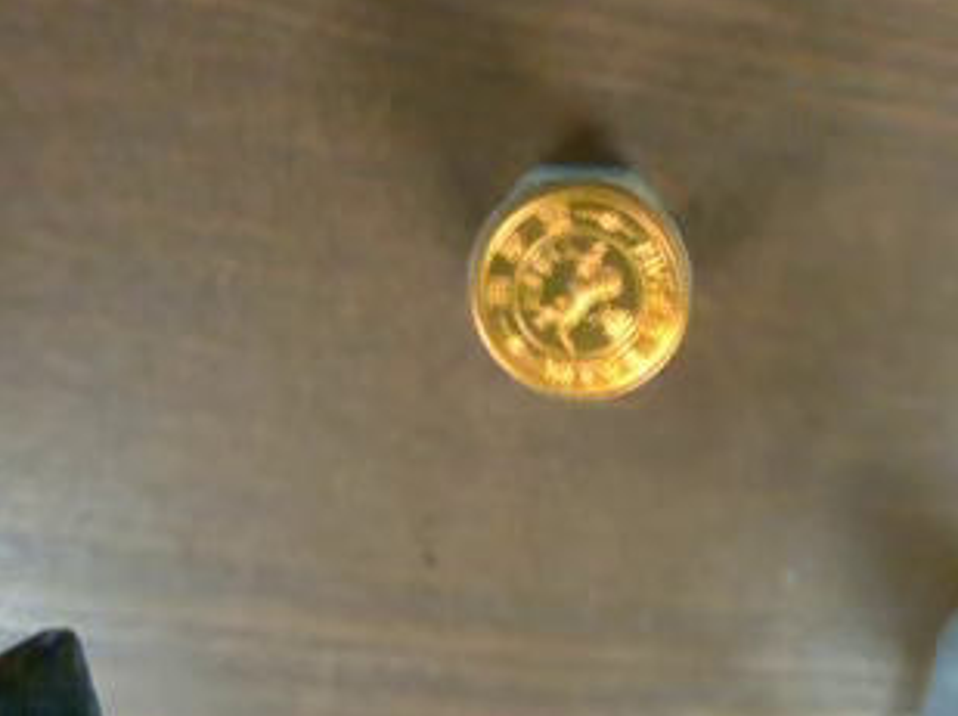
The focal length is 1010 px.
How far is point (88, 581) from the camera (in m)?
0.250
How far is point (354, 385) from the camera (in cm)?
23.9
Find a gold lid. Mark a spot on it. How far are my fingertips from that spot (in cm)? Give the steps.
Where the fingertips would meet: pixel (582, 681), depth ≈ 9.5 cm
Gold lid: pixel (578, 265), depth ≈ 18.0 cm
Ahead = object depth − fingertip depth = 18.0 − 9.5 = 8.5 cm
Right of the fingertips ≈ -0.2 cm
Down from the fingertips ≈ -4.5 cm
Straight-line distance = √(ahead² + right² + down²) = √(8.5² + (-0.2)² + (-4.5)²) = 9.6 cm
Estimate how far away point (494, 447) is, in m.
0.242
